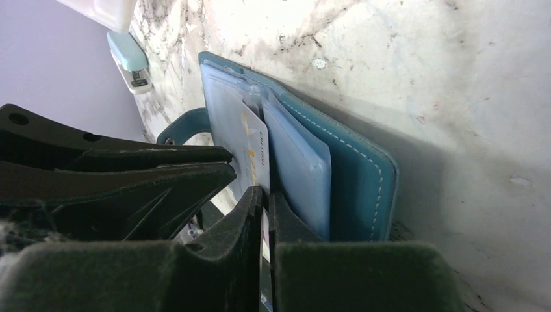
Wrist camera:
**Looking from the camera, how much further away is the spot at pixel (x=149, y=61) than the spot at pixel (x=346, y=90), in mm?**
Approx. 250 mm.

